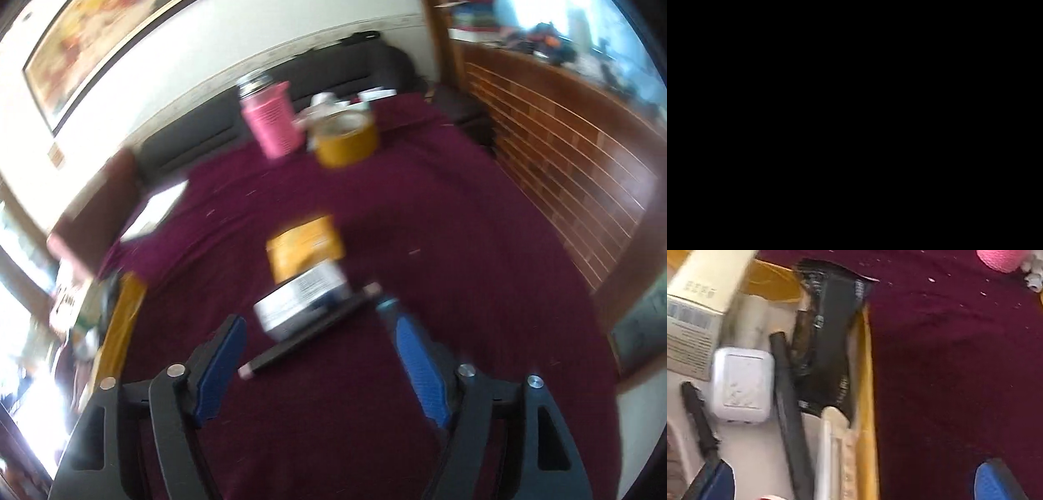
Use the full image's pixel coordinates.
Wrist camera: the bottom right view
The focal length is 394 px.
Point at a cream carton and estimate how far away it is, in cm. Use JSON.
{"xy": [705, 296], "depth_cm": 22.8}
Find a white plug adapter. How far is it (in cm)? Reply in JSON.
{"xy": [741, 384], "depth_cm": 24.1}
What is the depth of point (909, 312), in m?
0.426
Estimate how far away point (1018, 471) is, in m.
0.313
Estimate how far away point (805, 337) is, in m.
0.289
